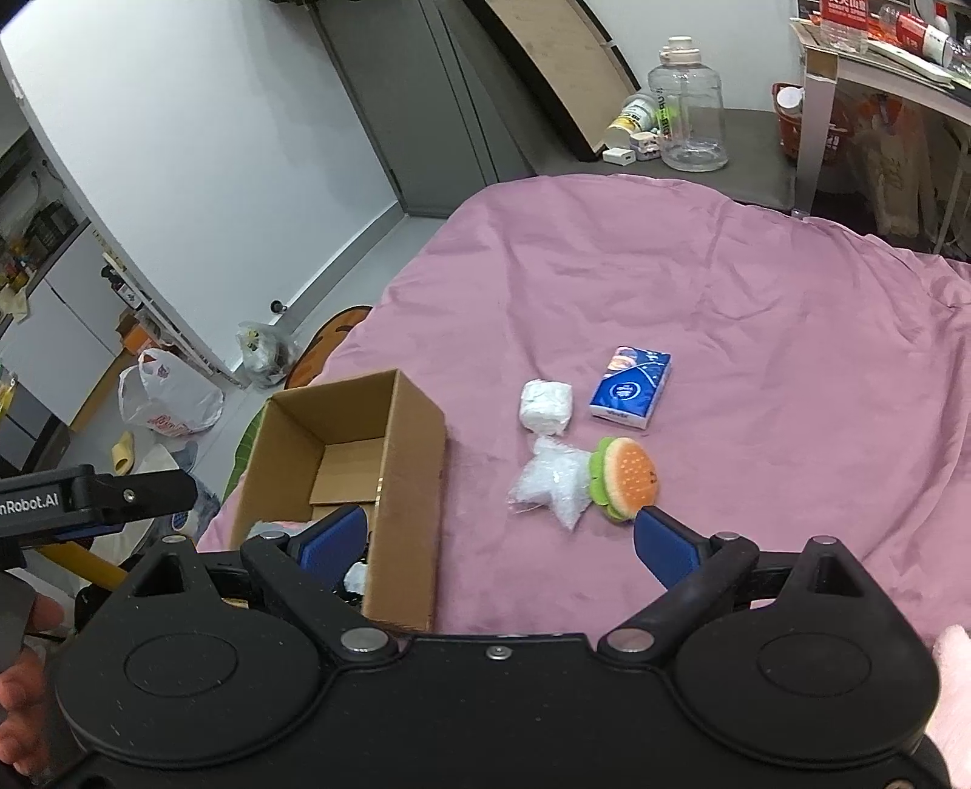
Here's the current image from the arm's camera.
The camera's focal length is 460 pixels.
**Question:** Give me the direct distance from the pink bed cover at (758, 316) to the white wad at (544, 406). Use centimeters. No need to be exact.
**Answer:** About 23 centimeters.

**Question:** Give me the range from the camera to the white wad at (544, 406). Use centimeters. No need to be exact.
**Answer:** About 37 centimeters.

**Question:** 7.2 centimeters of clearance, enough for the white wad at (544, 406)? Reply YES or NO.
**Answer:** YES.

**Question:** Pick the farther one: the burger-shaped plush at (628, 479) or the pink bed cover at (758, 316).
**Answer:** The pink bed cover.

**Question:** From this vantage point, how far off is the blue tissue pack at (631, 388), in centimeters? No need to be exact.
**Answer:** About 36 centimeters.

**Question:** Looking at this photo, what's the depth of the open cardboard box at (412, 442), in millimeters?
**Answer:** About 337 millimeters.

